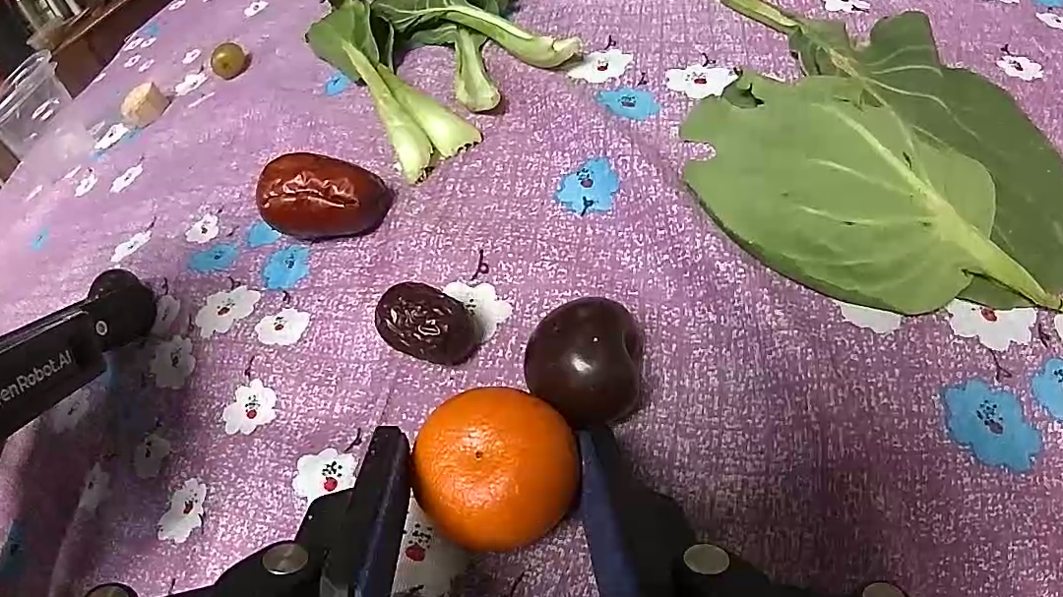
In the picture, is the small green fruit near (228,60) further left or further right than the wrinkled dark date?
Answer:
left
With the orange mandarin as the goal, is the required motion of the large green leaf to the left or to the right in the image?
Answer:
left
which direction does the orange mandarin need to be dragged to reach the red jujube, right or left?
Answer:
left
